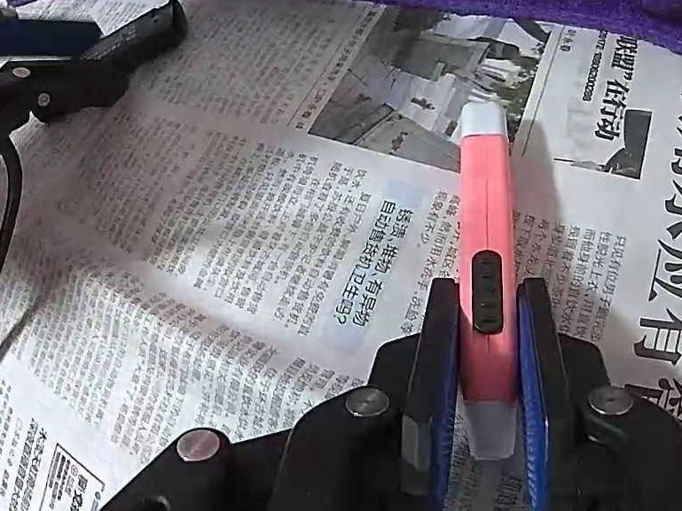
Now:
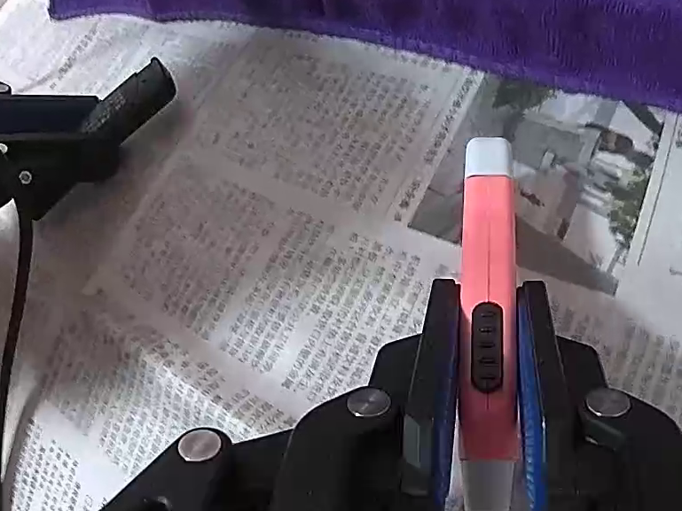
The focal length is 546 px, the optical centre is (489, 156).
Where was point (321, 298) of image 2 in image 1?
[231, 203]
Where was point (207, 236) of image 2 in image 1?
[136, 162]
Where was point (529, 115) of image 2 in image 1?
[424, 35]
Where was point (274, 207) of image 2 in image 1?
[195, 131]
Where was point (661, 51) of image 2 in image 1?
out of view
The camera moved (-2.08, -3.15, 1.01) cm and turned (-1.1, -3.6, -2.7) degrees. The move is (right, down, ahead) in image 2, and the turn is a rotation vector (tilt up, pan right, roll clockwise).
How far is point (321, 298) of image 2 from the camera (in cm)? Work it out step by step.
Match in image 1: (231, 203)
Lens distortion: too large to triangulate
Depth ≈ 14.3 cm
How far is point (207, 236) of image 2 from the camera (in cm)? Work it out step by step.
Match in image 1: (136, 162)
Lens distortion: too large to triangulate
Depth ≈ 15.5 cm
